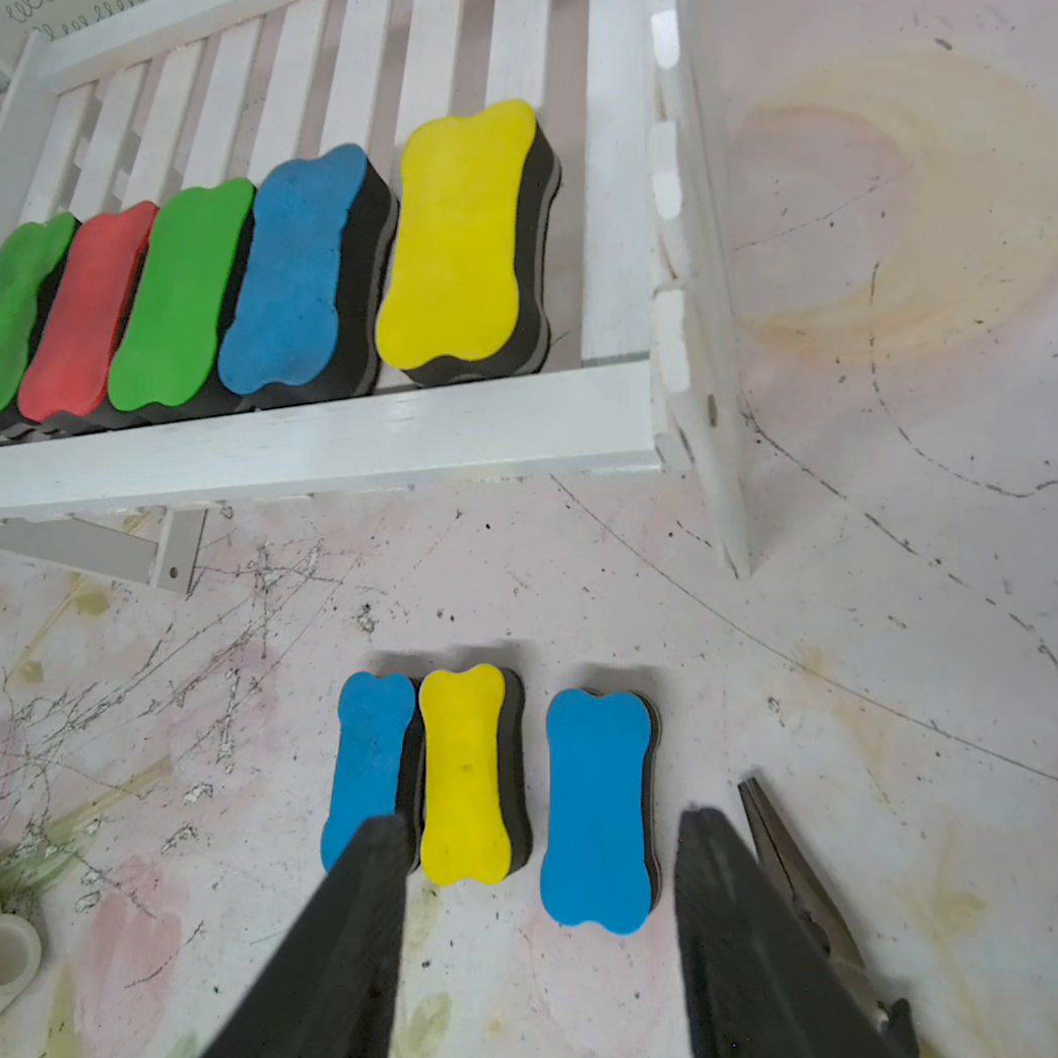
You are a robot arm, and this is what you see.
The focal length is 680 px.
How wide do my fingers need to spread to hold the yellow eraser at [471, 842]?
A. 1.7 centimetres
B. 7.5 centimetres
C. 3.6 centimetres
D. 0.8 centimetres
C. 3.6 centimetres

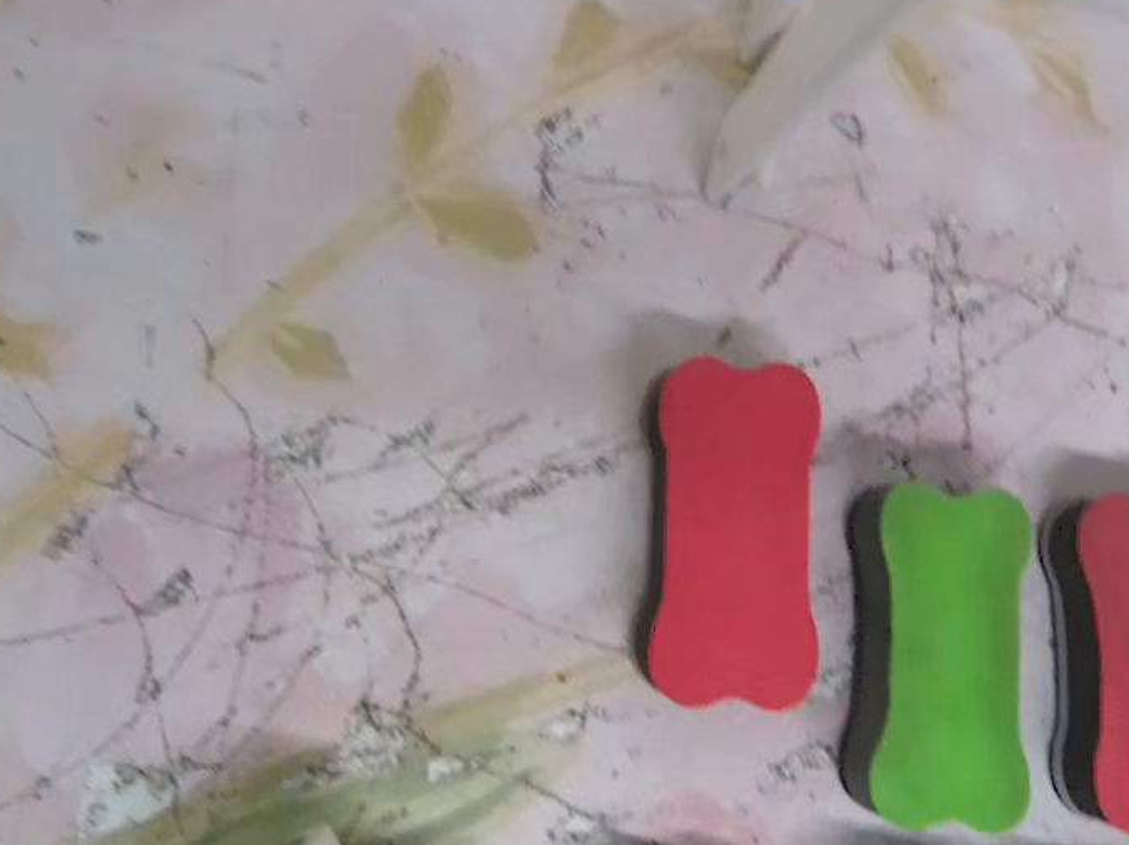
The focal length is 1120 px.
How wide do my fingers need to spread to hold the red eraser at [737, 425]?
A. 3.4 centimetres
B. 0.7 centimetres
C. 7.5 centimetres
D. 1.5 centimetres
A. 3.4 centimetres

